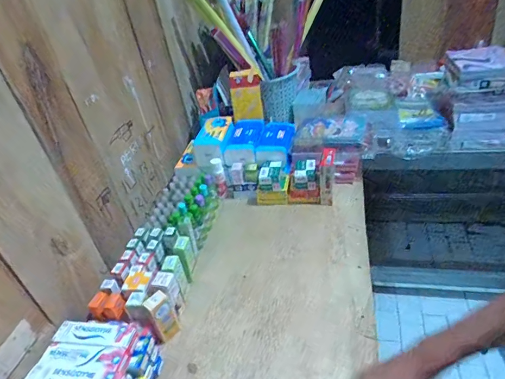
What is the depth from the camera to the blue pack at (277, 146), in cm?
123.9
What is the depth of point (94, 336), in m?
0.726
